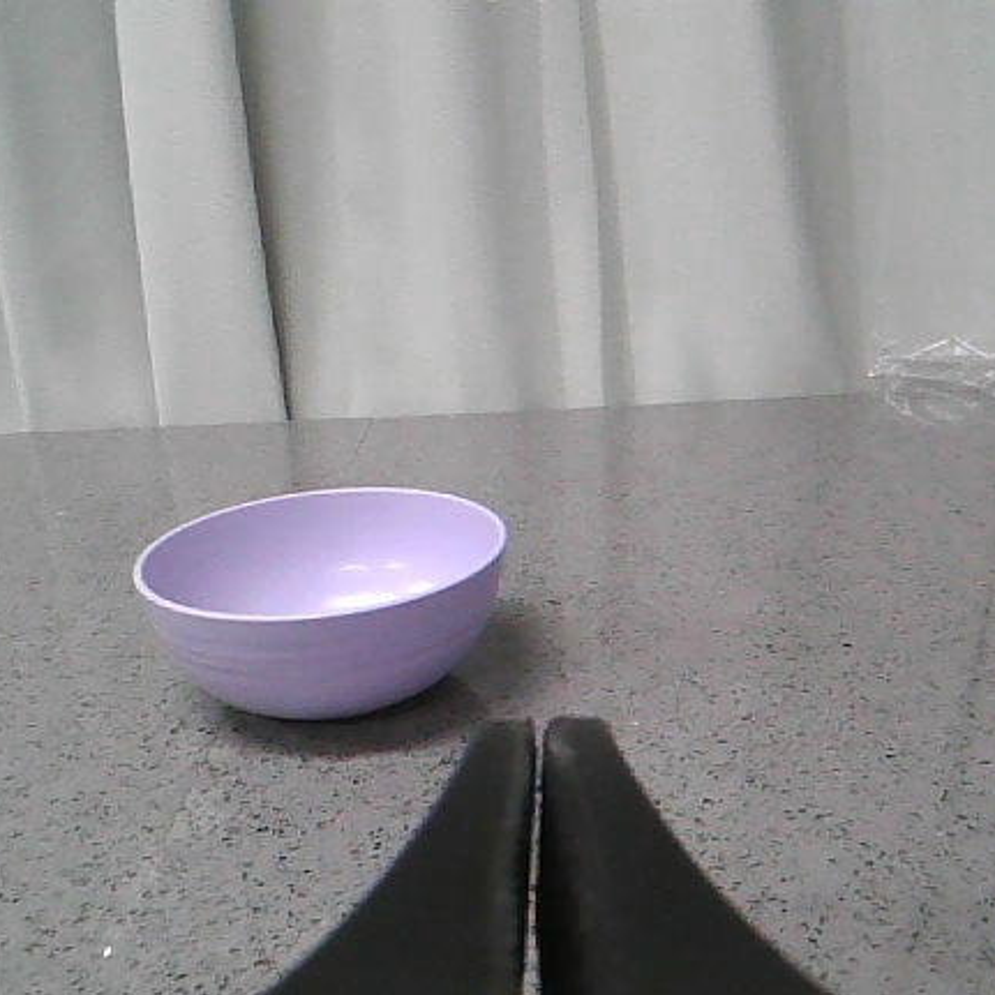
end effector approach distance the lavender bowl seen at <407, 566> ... 33.3 centimetres.
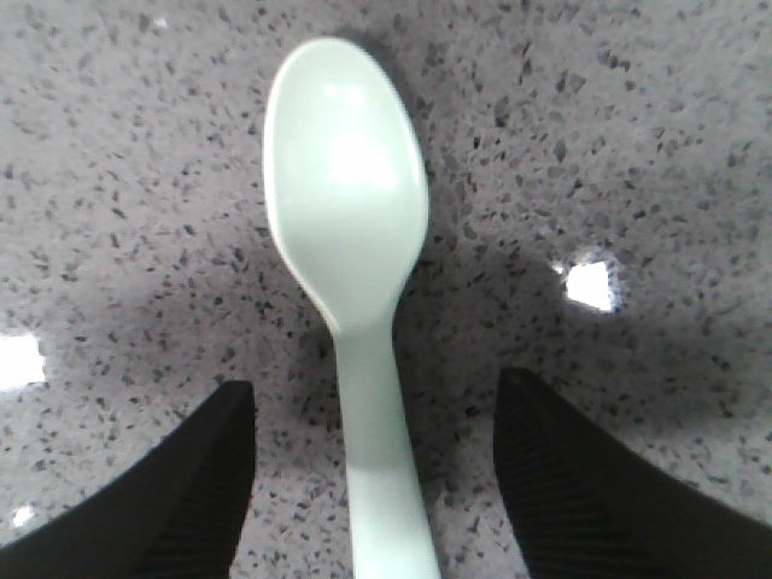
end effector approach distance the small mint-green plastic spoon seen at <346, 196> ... 2.0 centimetres.
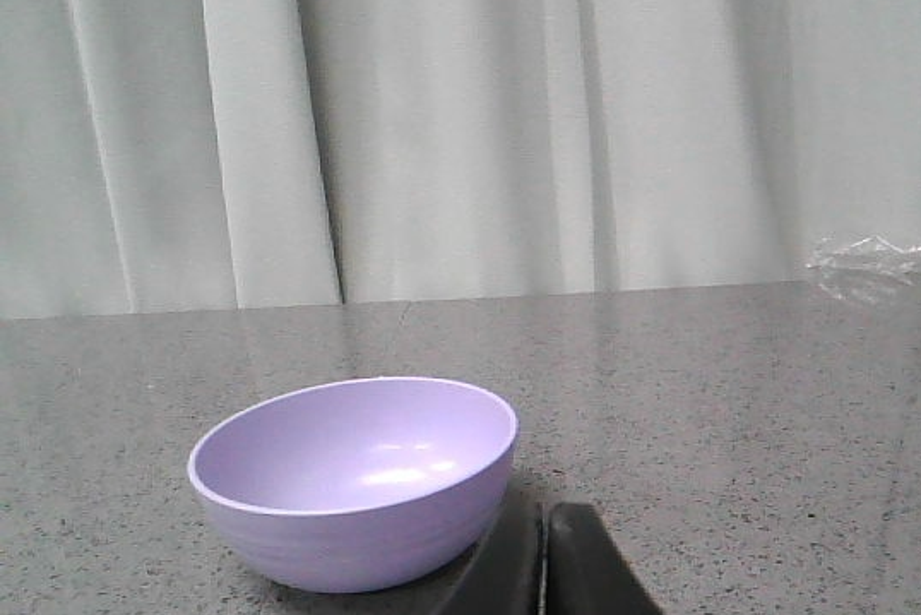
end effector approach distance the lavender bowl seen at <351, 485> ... 25.2 centimetres.
